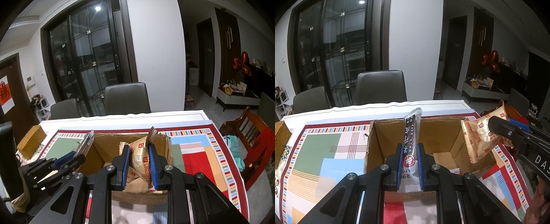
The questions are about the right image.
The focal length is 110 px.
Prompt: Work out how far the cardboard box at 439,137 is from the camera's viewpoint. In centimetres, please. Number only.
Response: 28.3

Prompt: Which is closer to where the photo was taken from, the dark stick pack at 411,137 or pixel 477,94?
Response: dark stick pack at 411,137

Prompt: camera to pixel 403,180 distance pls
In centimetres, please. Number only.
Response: 8.8

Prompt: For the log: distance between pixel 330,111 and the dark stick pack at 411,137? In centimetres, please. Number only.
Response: 59.6

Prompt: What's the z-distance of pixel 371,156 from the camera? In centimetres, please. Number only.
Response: 17.2

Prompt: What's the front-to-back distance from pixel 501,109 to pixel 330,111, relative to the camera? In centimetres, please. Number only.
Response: 38.0

